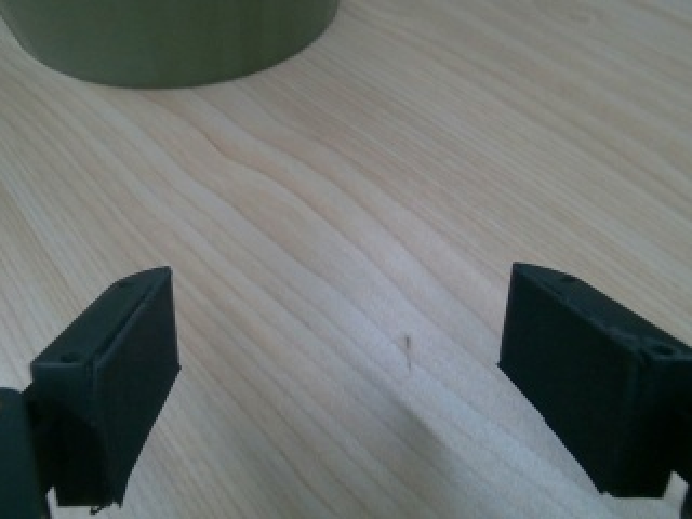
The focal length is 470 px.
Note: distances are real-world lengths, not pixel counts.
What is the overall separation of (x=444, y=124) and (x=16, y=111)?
0.559 ft

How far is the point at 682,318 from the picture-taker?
0.15 metres

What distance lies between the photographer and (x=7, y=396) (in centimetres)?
5.6

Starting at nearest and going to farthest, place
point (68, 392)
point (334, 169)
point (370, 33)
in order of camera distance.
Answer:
point (68, 392) < point (334, 169) < point (370, 33)

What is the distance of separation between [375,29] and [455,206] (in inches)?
4.25

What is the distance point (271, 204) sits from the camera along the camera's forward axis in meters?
0.16

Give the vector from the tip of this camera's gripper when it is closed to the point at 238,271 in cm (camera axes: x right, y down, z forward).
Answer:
(-3.2, -0.3, 3.4)

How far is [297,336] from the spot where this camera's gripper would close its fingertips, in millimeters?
32

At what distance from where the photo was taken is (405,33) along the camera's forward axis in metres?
0.22

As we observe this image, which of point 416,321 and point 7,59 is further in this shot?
point 7,59

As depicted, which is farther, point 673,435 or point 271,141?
point 271,141

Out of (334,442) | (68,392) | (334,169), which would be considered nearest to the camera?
(68,392)

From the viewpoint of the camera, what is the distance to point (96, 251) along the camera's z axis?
0.476ft

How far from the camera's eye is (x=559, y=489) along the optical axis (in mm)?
124

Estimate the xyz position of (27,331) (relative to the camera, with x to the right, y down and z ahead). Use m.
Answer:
(-0.093, 0.021, 0.129)

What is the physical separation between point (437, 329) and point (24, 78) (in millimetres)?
193

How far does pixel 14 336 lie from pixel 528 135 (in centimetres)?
19.4

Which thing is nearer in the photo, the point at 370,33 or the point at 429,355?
the point at 429,355

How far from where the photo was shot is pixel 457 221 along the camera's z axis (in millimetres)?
166

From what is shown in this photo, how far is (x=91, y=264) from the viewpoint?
0.14 metres

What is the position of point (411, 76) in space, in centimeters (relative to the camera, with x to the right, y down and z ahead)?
(2.8, -7.9, 20.7)

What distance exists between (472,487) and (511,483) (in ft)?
0.03

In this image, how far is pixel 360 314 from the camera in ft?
0.47

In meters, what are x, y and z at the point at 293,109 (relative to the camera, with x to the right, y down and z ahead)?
(-0.022, -0.061, 0.189)

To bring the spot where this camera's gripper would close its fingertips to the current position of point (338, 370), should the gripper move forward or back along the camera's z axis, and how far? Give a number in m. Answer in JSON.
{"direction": "forward", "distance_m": 0.021}

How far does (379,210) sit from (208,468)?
97 millimetres

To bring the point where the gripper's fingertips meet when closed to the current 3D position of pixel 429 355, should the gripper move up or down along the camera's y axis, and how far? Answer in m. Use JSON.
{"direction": "down", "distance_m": 0.021}
